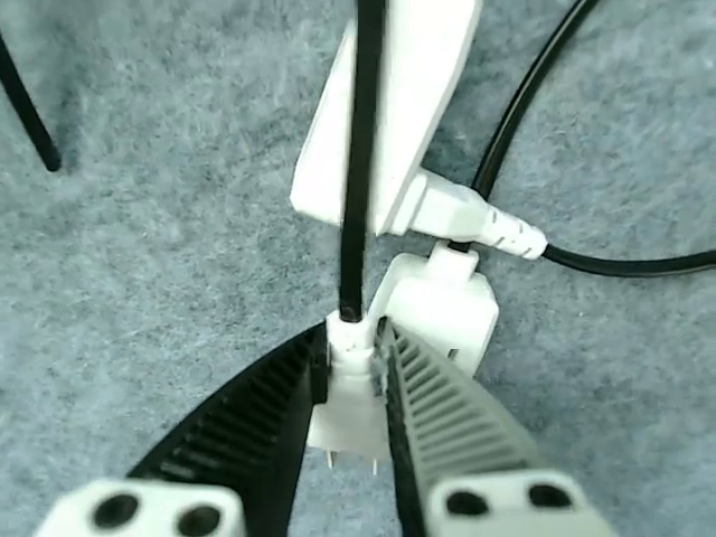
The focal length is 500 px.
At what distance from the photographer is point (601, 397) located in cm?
15.6

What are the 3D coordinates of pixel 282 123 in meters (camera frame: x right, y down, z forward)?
(-0.018, -0.034, 0.117)

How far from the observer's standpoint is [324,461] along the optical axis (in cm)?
17.7

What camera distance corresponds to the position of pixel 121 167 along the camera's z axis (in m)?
0.125

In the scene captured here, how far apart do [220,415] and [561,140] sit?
0.094 metres

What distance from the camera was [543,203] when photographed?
12.4 cm

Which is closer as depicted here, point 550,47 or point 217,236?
point 550,47

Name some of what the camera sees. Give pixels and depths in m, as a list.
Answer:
- white two-prong plug (348, 414): 0.127 m
- white outlet block (392, 100): 0.088 m

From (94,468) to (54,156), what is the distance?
11.6 centimetres

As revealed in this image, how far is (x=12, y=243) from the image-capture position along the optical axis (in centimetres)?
13.7

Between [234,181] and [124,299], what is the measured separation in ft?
0.165

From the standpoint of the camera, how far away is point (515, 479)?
0.248 feet

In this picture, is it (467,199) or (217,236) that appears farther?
(217,236)

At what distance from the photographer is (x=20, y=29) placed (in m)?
0.111

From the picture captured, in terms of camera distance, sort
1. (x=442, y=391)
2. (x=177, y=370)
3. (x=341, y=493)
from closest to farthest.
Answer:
(x=442, y=391) → (x=177, y=370) → (x=341, y=493)

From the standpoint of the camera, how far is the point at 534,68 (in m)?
0.108

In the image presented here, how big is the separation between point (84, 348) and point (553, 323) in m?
0.138

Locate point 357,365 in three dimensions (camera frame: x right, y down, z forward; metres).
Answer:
(0.000, 0.023, 0.122)
